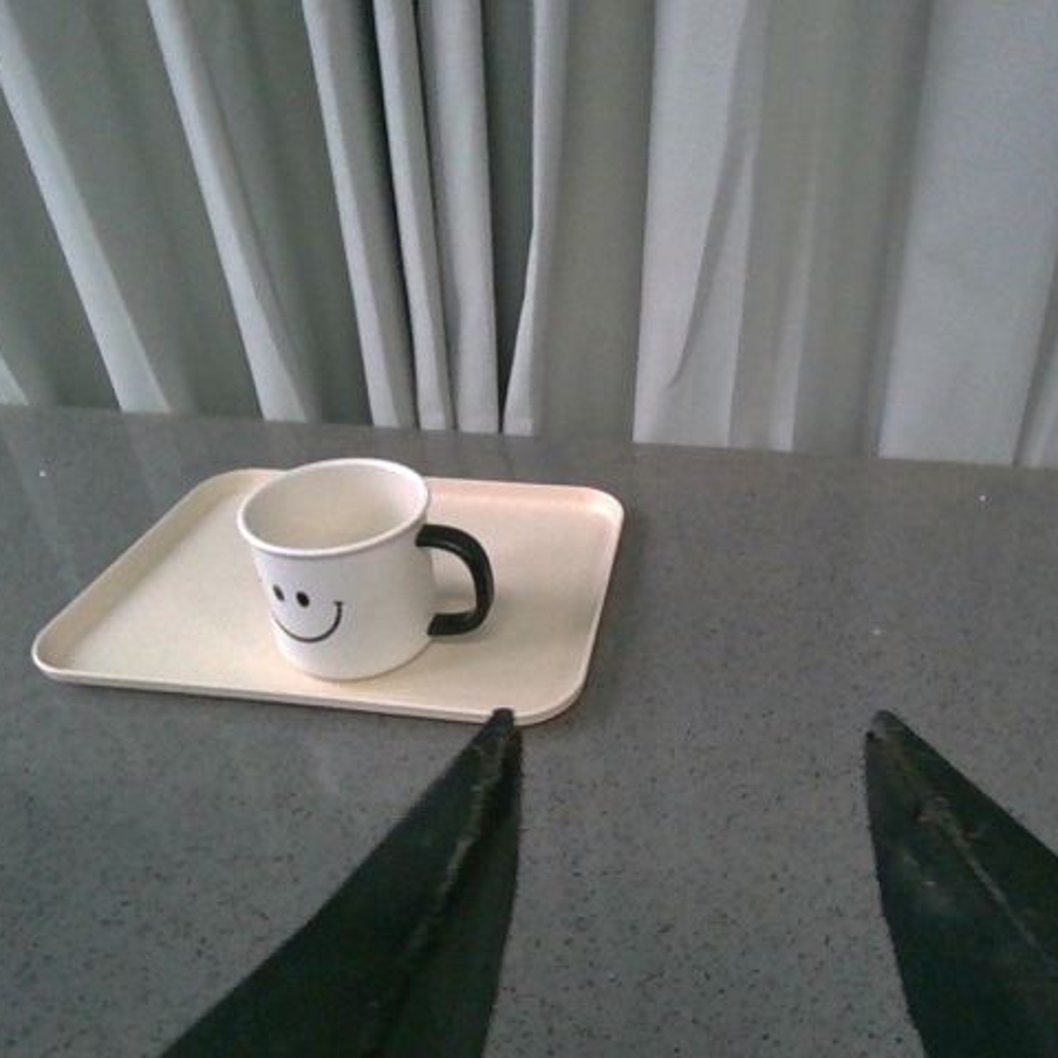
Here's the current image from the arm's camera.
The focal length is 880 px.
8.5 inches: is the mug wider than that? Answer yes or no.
no

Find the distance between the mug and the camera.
17.0 inches

